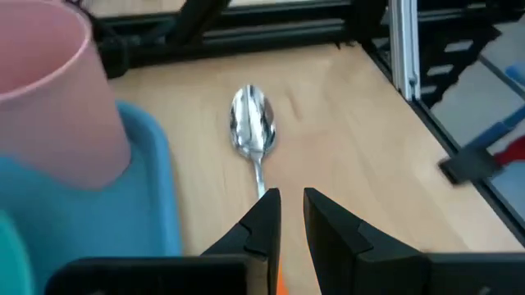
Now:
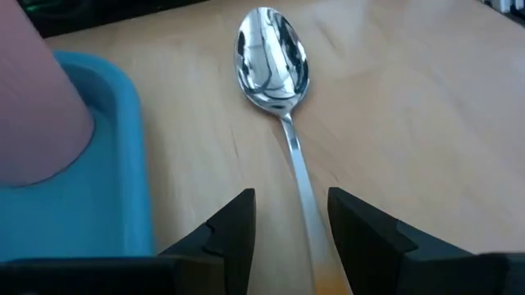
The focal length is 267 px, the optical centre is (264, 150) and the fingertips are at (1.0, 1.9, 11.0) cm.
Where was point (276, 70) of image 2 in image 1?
[255, 132]
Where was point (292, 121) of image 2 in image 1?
[261, 165]
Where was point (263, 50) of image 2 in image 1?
[248, 116]
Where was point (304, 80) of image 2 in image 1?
[271, 140]
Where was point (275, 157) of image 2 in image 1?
[248, 190]
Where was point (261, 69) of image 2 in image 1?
[245, 129]
